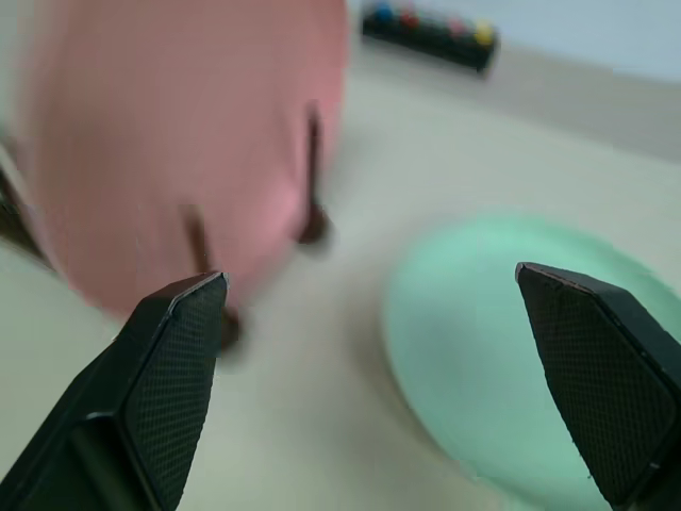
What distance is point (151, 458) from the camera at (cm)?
6.3

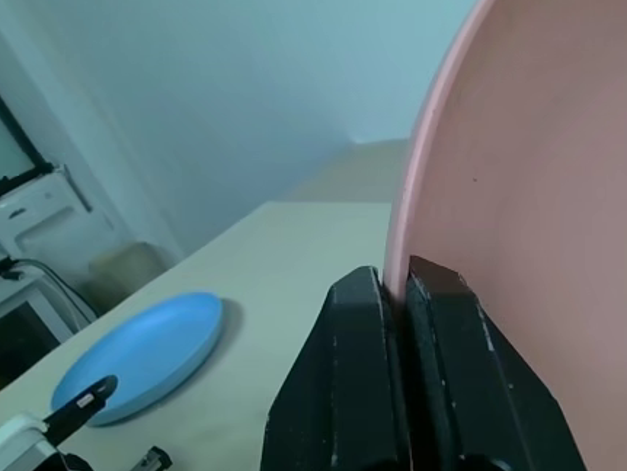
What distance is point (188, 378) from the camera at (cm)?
55.5

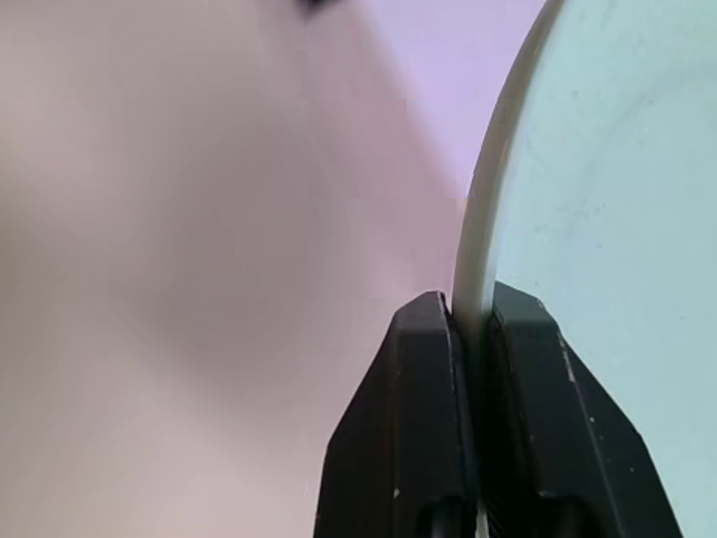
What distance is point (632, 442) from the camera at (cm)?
6.4

